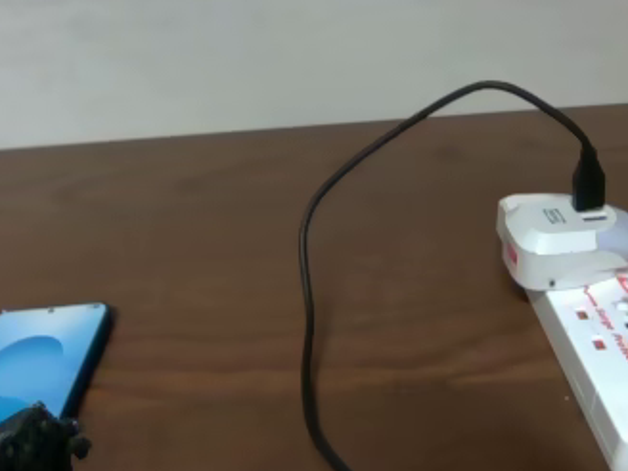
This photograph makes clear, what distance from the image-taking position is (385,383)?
0.315 metres

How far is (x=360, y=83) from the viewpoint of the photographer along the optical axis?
59.1cm

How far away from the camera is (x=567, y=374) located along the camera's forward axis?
30.1cm

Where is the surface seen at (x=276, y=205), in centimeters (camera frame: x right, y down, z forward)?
(-2.7, -2.3, 47.7)

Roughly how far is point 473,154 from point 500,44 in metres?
0.121

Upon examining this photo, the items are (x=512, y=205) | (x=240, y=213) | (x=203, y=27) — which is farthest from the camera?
(x=203, y=27)

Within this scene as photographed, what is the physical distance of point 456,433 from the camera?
0.284 metres

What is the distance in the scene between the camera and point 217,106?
1.999ft

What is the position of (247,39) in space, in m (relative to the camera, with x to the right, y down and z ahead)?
(-0.060, -0.182, 0.573)

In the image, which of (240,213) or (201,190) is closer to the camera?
(240,213)

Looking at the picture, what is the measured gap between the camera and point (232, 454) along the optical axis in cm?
28.8

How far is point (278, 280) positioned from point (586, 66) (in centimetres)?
38.1

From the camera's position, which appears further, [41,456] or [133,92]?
[133,92]

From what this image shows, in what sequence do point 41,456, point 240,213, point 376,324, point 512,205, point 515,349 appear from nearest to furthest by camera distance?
point 41,456 → point 515,349 → point 376,324 → point 512,205 → point 240,213

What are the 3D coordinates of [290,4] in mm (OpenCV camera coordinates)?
(-21, -209, 556)

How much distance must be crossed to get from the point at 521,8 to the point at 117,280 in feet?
1.365

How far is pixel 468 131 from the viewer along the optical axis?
0.562 meters

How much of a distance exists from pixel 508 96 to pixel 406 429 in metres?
0.402

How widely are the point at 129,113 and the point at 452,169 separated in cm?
32.2

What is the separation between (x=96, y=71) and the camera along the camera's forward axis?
1.949 ft

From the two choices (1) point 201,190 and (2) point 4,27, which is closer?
(1) point 201,190

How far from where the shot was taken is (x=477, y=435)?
282mm

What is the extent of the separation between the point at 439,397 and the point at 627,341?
0.093m
